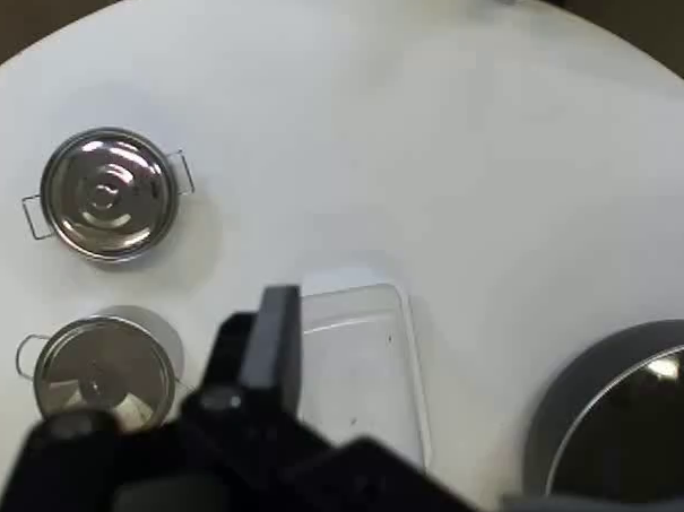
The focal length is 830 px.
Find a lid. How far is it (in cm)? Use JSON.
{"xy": [109, 184], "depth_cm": 62.4}
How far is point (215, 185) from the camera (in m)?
0.66
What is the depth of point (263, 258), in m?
0.66
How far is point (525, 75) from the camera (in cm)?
65.3
